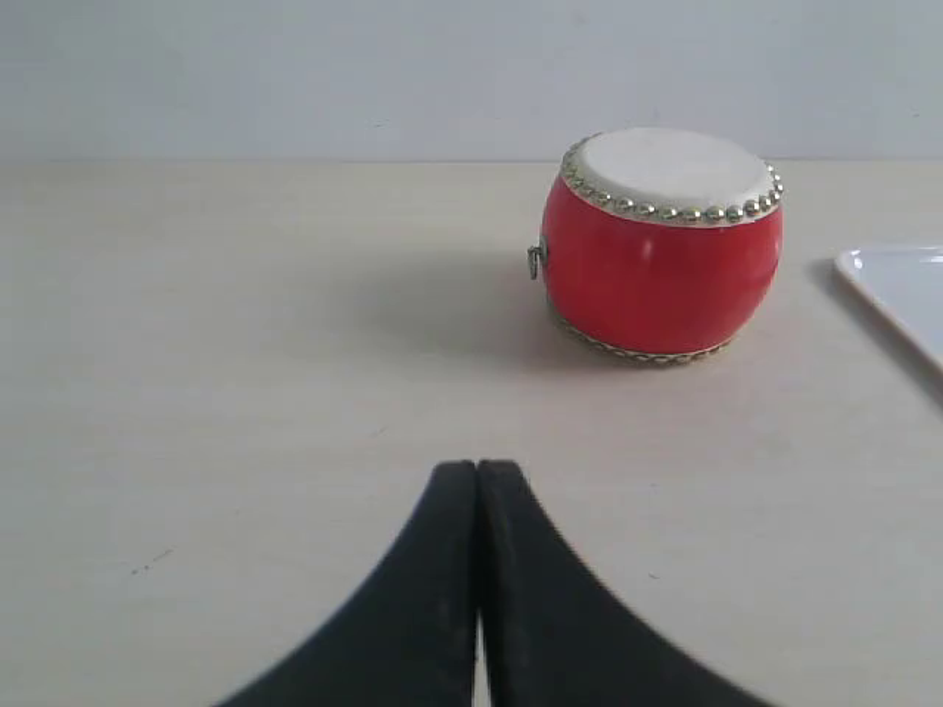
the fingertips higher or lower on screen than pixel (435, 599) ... higher
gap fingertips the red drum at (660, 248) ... 28.3 cm
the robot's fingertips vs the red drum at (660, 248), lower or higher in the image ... lower
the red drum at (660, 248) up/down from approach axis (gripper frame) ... down: 2.5 cm
